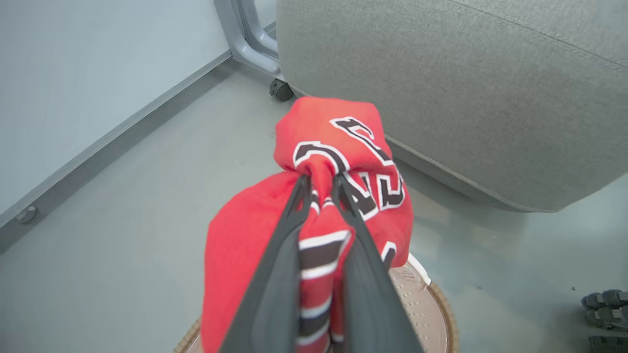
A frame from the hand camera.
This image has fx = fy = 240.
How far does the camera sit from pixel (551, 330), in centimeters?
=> About 34.5 cm.
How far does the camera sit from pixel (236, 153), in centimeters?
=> About 52.8 cm.
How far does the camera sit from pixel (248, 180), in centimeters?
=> About 49.3 cm.
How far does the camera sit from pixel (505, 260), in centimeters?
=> About 40.4 cm.
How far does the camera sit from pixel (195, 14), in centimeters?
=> About 49.4 cm.
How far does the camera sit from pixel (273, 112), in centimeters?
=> About 59.1 cm.
